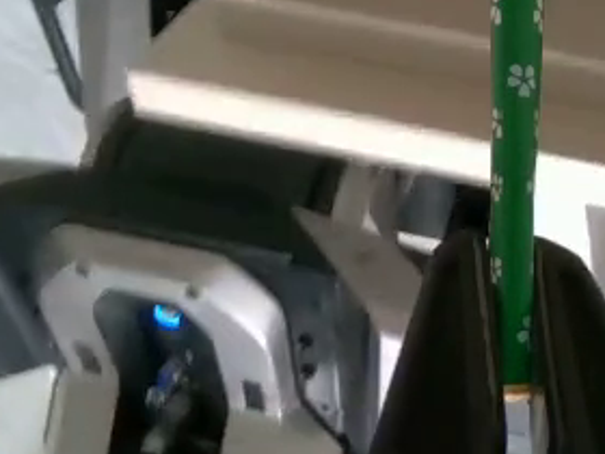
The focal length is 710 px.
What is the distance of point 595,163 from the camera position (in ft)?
0.75

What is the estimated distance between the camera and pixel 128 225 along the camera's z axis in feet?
1.30

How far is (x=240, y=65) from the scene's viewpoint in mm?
269

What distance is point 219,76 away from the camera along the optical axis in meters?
0.27

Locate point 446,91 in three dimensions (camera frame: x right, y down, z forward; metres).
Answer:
(0.052, -0.048, 0.251)

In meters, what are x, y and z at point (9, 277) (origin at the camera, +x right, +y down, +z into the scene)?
(-0.160, 0.030, 0.437)

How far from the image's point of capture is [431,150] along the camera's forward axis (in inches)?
9.55

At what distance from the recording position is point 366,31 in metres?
0.26

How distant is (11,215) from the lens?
0.41 meters

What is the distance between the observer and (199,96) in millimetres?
266

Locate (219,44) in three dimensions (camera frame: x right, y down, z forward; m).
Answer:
(-0.029, -0.067, 0.278)

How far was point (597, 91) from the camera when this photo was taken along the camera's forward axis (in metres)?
0.24
